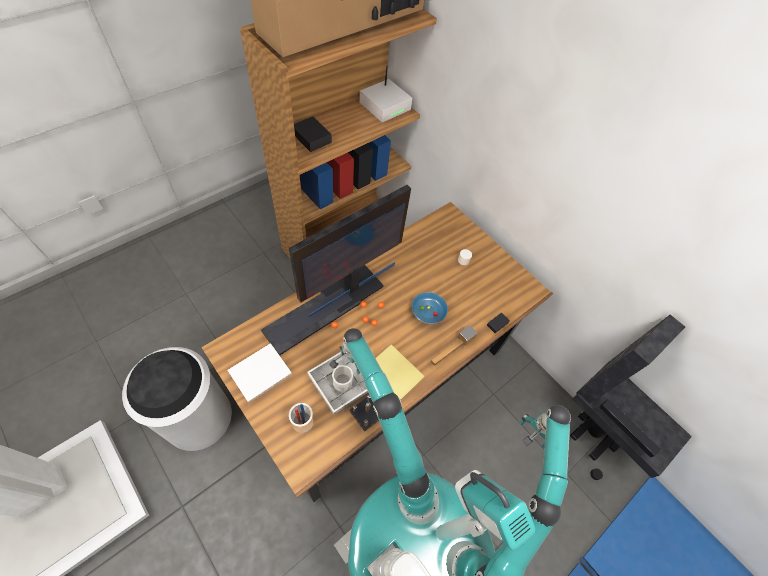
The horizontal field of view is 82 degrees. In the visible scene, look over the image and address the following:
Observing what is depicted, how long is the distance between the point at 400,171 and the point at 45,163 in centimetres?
209.1

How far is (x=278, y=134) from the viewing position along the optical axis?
7.264 ft

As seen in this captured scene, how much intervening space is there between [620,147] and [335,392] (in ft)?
5.108

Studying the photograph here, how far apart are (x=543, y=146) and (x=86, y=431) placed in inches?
110.41

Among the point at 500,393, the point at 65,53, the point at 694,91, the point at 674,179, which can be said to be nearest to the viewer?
the point at 694,91

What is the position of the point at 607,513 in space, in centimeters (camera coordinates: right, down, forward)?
(126.2, 127.4, 250.4)

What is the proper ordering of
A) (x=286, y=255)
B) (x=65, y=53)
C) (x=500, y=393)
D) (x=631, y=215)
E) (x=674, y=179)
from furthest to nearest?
1. (x=286, y=255)
2. (x=500, y=393)
3. (x=65, y=53)
4. (x=631, y=215)
5. (x=674, y=179)

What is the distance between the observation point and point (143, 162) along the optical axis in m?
2.927

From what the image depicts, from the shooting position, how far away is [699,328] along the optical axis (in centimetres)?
189.8

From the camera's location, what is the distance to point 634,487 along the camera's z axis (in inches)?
101.97

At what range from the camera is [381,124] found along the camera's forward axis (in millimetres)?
2562

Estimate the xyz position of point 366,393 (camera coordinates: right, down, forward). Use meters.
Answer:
(-0.079, 0.474, 1.991)

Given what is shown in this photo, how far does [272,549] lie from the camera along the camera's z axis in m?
2.286

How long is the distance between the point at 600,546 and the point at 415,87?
8.993 feet

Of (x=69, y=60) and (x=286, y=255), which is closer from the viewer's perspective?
(x=69, y=60)

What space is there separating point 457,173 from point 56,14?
2.156 meters

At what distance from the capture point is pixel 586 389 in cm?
224.3

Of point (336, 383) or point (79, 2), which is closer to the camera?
point (336, 383)

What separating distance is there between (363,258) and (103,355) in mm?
1872

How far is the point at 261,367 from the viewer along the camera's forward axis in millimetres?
1996

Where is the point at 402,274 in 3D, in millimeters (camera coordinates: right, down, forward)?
(98, -72, 2353)

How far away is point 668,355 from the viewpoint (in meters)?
2.097

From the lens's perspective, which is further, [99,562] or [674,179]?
[99,562]
